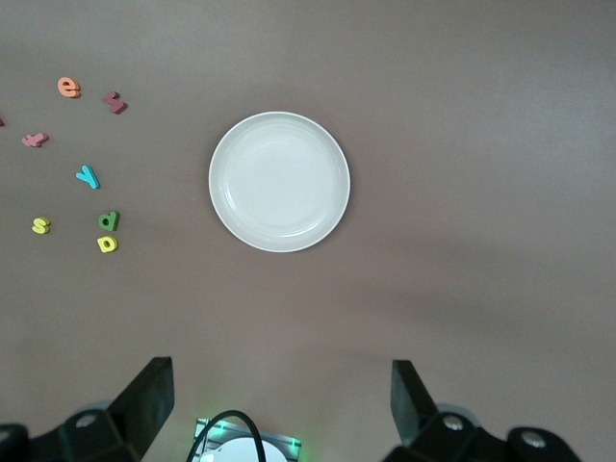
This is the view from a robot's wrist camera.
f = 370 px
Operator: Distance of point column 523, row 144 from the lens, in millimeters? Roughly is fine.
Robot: 517
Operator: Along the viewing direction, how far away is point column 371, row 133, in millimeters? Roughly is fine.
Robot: 523
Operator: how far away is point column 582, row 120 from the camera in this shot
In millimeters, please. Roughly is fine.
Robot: 504
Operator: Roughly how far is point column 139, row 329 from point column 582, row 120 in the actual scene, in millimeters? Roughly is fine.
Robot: 749
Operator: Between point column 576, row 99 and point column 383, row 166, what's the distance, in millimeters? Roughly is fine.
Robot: 270
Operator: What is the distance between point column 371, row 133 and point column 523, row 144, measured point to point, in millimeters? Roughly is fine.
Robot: 213
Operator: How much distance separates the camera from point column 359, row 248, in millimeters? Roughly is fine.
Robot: 571
